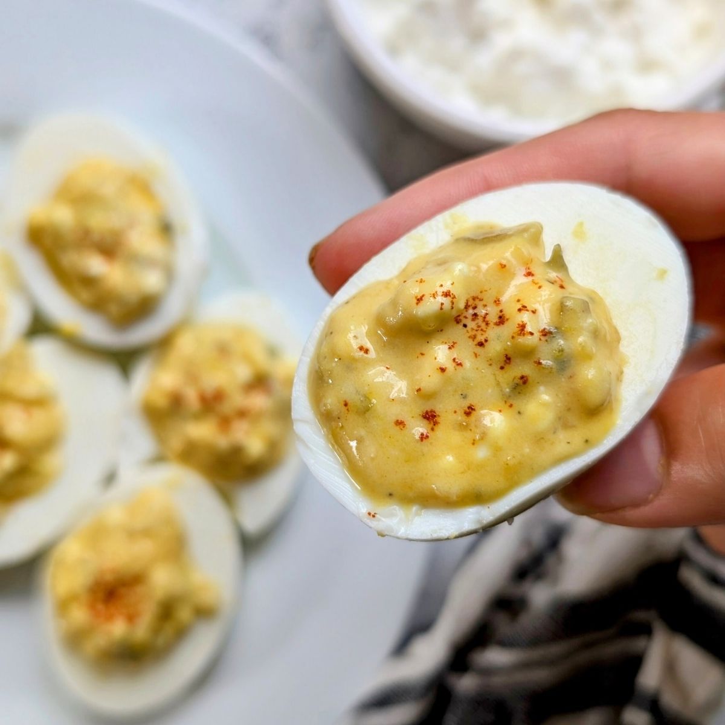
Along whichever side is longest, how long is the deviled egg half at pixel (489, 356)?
5.3 centimetres
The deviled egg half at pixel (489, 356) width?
3.6 centimetres
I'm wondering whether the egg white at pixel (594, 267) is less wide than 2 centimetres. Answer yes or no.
No
